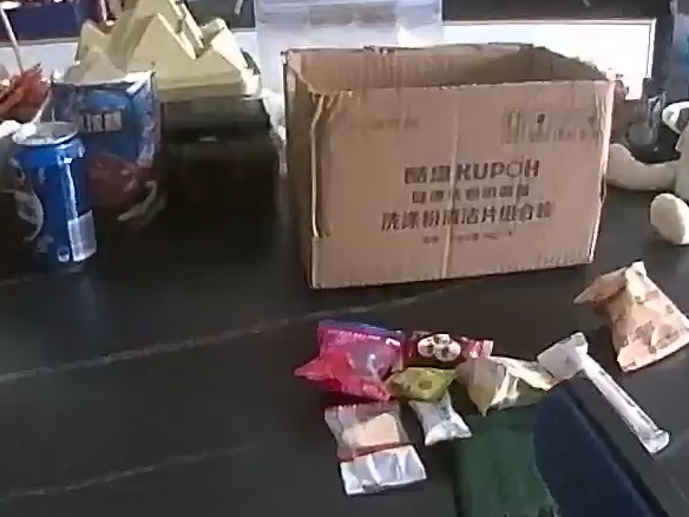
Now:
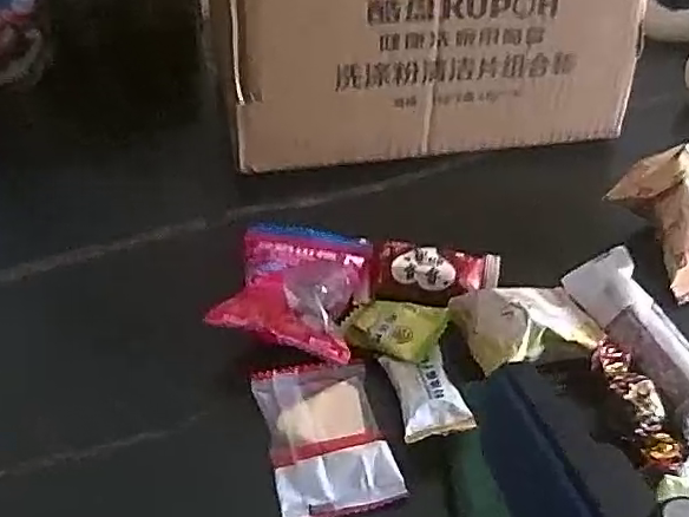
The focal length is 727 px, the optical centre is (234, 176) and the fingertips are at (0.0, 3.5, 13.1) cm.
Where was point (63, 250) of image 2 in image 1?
[183, 335]
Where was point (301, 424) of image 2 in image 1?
[358, 436]
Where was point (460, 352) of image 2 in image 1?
[462, 395]
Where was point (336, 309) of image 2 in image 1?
[381, 371]
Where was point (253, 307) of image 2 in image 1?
[326, 365]
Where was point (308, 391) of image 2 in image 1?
[362, 418]
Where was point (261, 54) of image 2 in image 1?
[331, 205]
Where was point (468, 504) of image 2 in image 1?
[467, 483]
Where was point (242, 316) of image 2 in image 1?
[319, 371]
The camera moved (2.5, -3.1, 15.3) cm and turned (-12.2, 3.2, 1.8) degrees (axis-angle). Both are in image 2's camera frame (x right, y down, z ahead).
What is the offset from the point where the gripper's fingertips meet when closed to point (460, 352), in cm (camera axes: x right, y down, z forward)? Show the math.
In image 1: (462, 395)
Lens distortion: too large to triangulate
Depth by eye ~ 27.1 cm
Right of the camera ~ 8.9 cm
Down from the camera ~ 6.9 cm
Offset = (right, down, depth) - fingertips = (8.9, 6.9, 27.1) - (0.0, 3.5, 13.1) = (8.9, 3.4, 14.0) cm
Between the fingers? no
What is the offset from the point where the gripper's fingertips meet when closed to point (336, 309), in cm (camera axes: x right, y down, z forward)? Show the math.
In image 1: (381, 371)
Lens distortion: too large to triangulate
Depth by eye ~ 29.1 cm
Right of the camera = (x - centre x) * depth / focal length = (336 - 234) * 29.1 / 727 = 4.1 cm
Down from the camera = (y - centre y) * depth / focal length = (309 - 176) * 29.1 / 727 = 5.3 cm
Offset = (right, down, depth) - fingertips = (4.1, 5.3, 29.1) - (0.0, 3.5, 13.1) = (4.1, 1.8, 16.0) cm
Between the fingers? no
